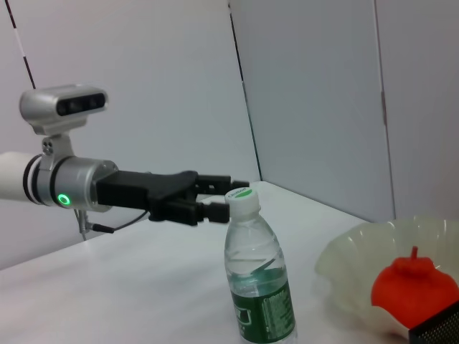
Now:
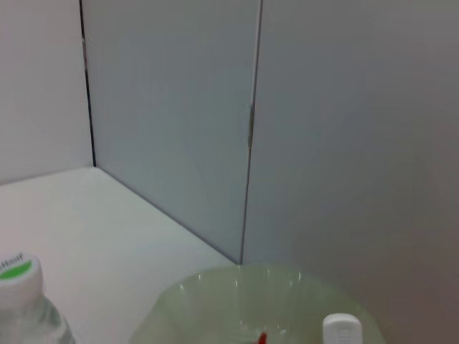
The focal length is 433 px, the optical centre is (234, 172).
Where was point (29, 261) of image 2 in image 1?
[250, 190]
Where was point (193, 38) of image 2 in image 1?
[328, 55]
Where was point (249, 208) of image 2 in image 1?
[395, 179]
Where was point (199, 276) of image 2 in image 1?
[360, 231]
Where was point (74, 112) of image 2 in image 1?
[242, 139]
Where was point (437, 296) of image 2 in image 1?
out of view
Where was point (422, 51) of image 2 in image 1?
out of view
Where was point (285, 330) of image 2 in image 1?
[440, 265]
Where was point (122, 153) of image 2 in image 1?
[282, 163]
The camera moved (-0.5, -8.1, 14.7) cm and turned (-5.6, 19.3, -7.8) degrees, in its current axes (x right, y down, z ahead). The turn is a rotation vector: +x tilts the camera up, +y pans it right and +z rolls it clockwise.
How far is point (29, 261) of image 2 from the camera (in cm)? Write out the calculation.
Match in image 1: (250, 190)
Lens distortion: small
With the camera's turn undone = (250, 190) rotated by (5.6, -19.3, 7.8) degrees = (101, 139)
Shift in y = 139 - 261 = -122 px
Pixels from centre = 139 - 172 = -33 px
Depth = (focal length × move down - pixels from centre × move ahead) / shift = (433 × (-8.1) - (-33) × 14.7) / (-122) = (-3507.3 - (-485.1)) / (-122) = -3022.2 / (-122) = 24.8 cm
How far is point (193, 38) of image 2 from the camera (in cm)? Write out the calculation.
Match in image 1: (328, 55)
Lens distortion: small
With the camera's turn undone = (328, 55) rotated by (5.6, -19.3, 7.8) degrees = (199, 15)
Shift in y = 15 - 38 = -23 px
Pixels from centre = 15 - 172 = -157 px
Depth = (focal length × move down - pixels from centre × move ahead) / shift = (433 × (-8.1) - (-157) × 14.7) / (-23) = (-3507.3 - (-2307.9)) / (-23) = -1199.4 / (-23) = 52.1 cm
